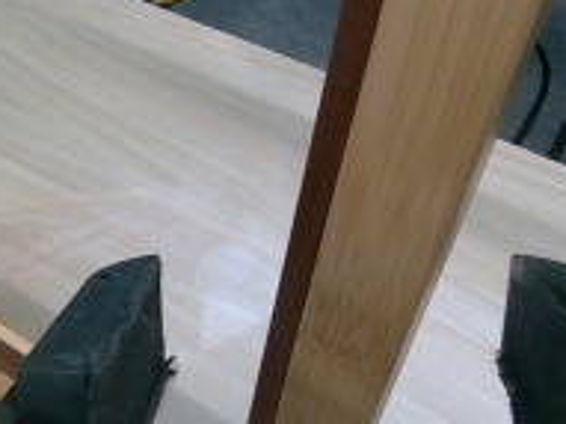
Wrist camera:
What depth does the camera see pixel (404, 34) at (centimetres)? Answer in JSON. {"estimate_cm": 8.4}
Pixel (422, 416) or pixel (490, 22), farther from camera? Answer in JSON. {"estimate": "pixel (422, 416)"}
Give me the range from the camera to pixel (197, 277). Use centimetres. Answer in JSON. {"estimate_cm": 30.3}
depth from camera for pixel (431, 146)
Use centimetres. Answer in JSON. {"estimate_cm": 8.7}
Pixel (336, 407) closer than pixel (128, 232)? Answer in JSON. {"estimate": true}
